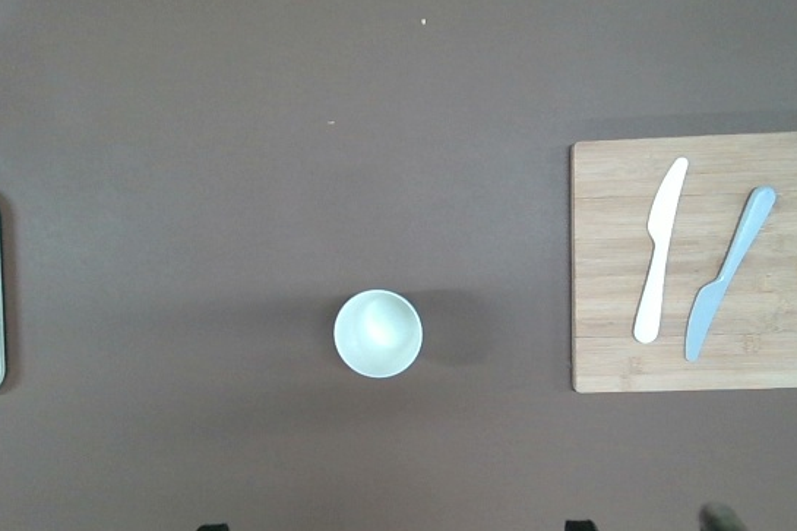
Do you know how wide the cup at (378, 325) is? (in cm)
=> 8.1cm
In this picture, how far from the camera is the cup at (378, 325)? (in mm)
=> 559mm
